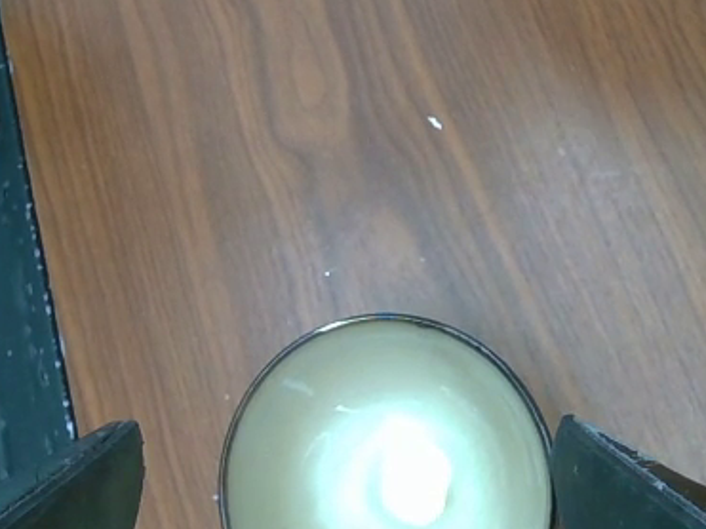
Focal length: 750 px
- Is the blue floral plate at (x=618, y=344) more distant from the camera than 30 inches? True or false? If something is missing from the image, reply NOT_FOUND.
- NOT_FOUND
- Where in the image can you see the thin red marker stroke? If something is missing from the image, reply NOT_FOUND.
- NOT_FOUND
- Depth estimate for the table at (x=301, y=107), please. Roughly is fine. If something is missing from the image, reply NOT_FOUND.
- 15 inches.
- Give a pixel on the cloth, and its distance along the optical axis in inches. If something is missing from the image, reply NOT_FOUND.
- NOT_FOUND
- Tell me the distance between point (x=294, y=132) and point (x=701, y=40). Roughly is fine.
- 8 inches.
